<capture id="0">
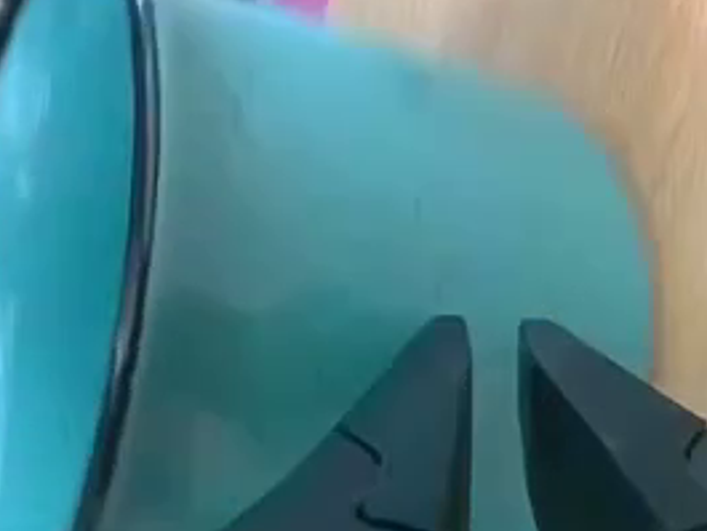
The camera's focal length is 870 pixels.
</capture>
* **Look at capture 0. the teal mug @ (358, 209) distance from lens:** 4.6 in
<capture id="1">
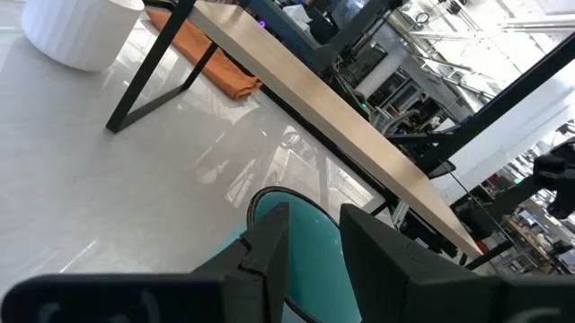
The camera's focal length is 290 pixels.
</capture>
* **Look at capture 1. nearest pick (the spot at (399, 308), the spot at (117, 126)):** The spot at (399, 308)
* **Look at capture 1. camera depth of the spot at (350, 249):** 3.6 in
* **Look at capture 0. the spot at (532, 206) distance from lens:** 5.4 in
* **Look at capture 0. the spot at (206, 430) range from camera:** 4.1 in
